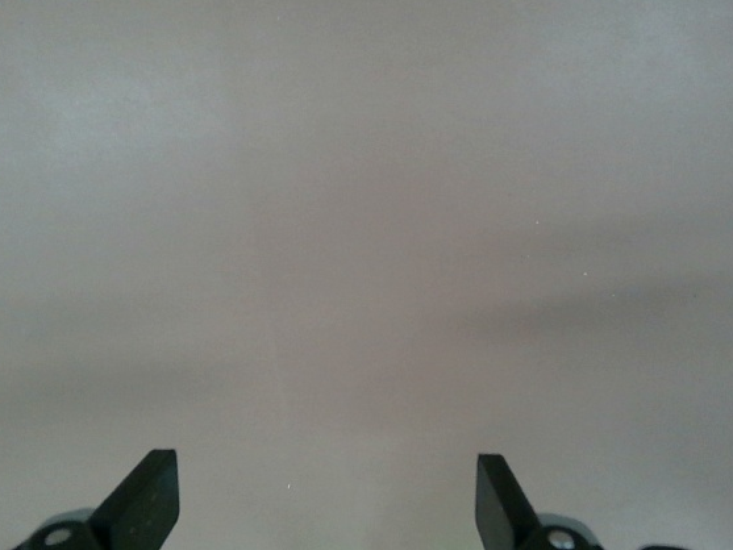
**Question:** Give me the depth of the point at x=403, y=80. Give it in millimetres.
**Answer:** 505 mm

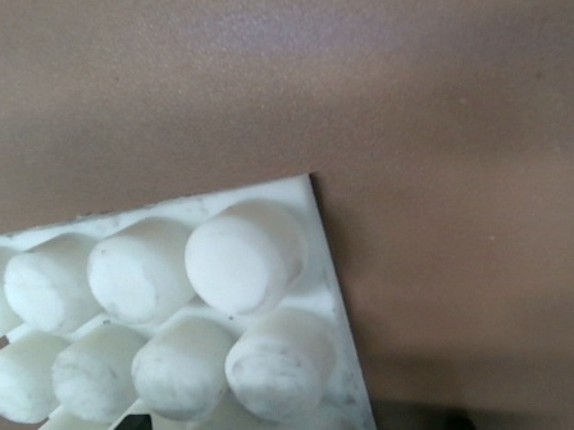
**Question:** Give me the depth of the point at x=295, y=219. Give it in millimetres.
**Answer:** 128 mm

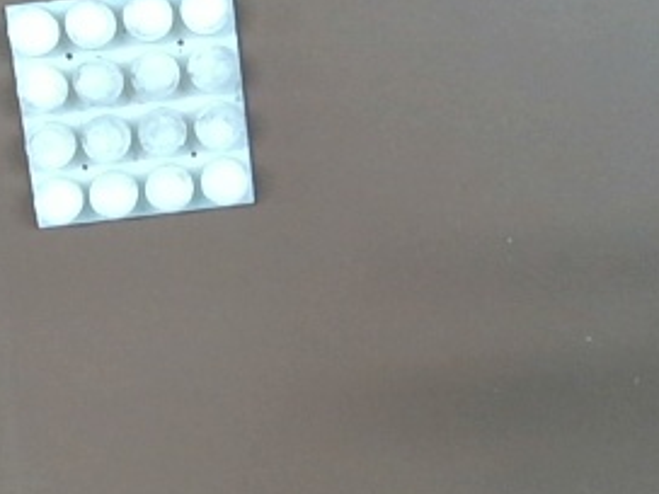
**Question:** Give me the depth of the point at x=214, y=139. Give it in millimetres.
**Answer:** 524 mm

